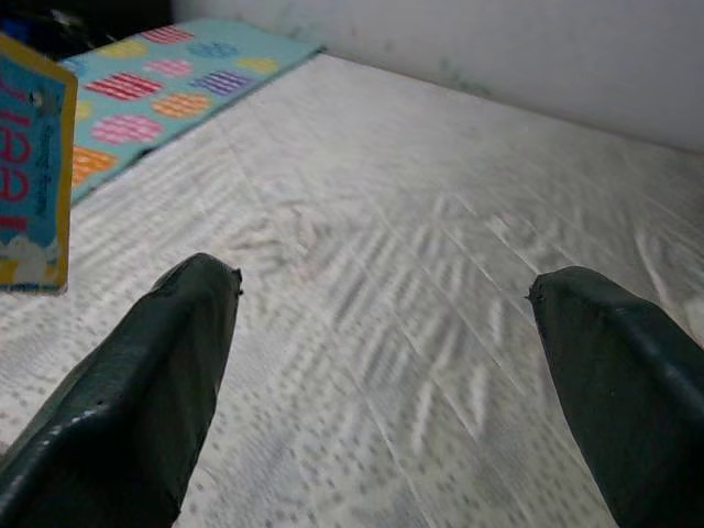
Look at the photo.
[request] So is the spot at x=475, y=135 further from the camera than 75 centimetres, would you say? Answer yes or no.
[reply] Yes
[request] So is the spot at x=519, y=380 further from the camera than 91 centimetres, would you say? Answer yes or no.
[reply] No
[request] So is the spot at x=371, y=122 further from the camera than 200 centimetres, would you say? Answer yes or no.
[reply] No
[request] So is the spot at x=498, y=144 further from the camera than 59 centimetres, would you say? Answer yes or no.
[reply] Yes
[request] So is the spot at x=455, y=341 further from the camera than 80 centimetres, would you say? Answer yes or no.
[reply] No
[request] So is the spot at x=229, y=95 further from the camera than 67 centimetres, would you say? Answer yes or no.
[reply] Yes
